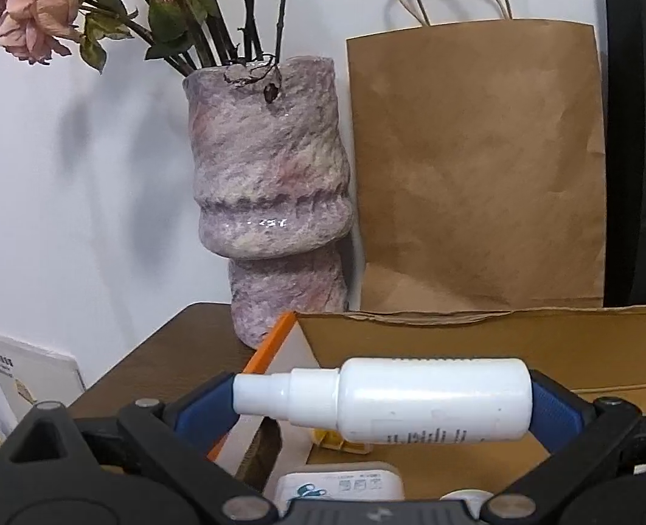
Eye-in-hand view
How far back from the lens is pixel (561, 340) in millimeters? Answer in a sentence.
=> The camera sees pixel (561, 340) at a depth of 271 mm.
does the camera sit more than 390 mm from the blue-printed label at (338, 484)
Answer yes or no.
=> no
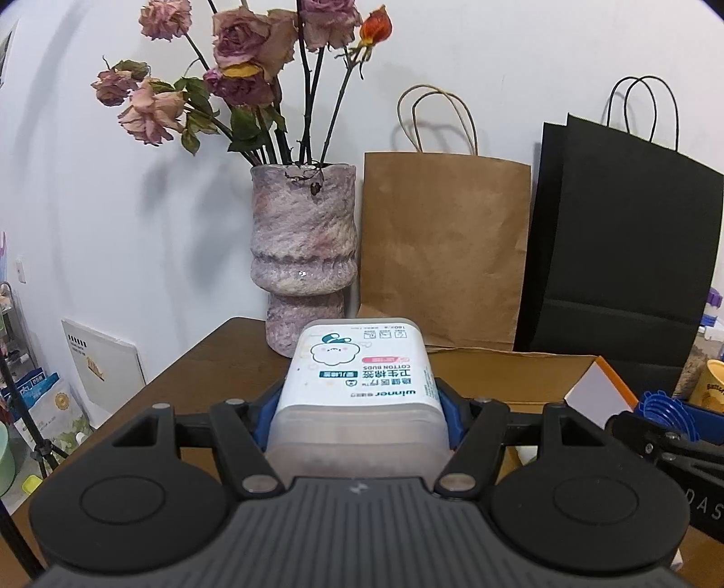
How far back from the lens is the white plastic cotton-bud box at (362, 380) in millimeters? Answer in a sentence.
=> The camera sees the white plastic cotton-bud box at (362, 380) at a depth of 120 mm.
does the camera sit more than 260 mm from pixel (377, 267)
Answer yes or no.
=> yes
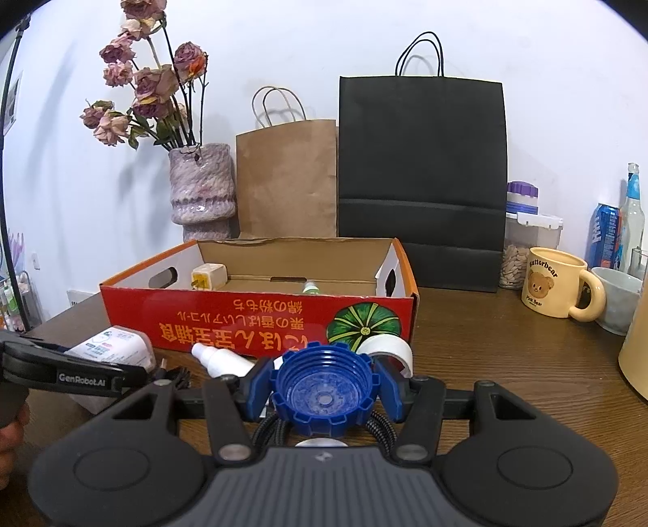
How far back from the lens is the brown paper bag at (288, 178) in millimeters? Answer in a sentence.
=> The camera sees the brown paper bag at (288, 178) at a depth of 492 mm.
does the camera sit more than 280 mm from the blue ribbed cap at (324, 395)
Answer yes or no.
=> no
